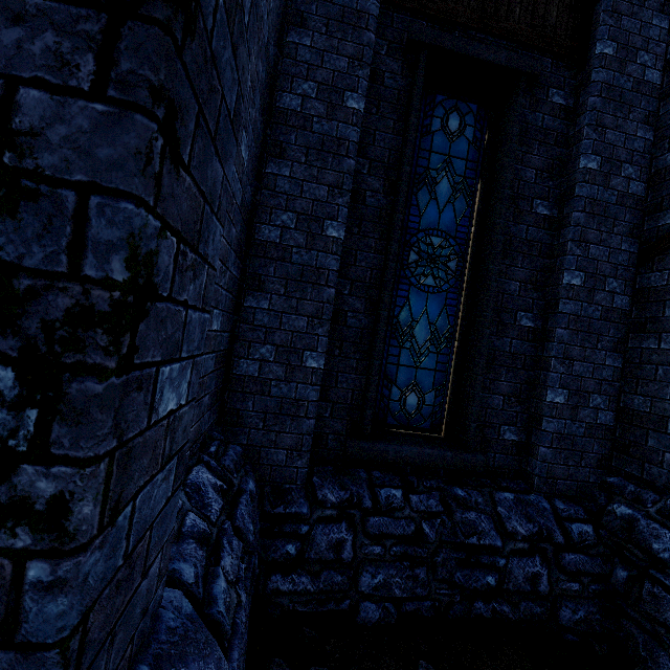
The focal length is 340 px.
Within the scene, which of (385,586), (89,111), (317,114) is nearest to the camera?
(89,111)

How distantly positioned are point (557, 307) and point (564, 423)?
4.78 ft

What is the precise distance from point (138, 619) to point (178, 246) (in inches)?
49.6

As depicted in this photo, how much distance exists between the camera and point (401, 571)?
3.52 meters

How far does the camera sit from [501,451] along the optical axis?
437 centimetres

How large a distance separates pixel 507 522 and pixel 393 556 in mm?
1395

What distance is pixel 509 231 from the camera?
14.4ft

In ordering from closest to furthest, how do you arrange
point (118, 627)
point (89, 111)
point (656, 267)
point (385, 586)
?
1. point (89, 111)
2. point (118, 627)
3. point (385, 586)
4. point (656, 267)

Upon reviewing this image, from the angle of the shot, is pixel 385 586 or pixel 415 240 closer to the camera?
pixel 385 586

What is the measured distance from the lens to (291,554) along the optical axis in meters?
3.38

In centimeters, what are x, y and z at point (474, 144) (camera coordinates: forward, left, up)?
(463, -193, 263)

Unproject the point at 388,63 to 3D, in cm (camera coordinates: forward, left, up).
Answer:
(416, -67, 338)

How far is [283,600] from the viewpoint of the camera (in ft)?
10.7

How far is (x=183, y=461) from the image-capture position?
1.42 m

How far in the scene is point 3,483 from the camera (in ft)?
2.18

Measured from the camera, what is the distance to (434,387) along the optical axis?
14.9 feet

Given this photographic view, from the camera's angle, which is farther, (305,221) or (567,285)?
(567,285)

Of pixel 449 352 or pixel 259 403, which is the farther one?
pixel 449 352

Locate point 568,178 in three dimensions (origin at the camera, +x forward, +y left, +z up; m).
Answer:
(4.40, -3.07, 2.05)

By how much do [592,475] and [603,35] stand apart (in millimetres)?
5595

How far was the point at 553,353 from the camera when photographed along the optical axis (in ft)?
13.8

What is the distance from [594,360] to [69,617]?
17.1 ft

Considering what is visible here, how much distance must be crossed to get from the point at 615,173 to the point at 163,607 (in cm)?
608
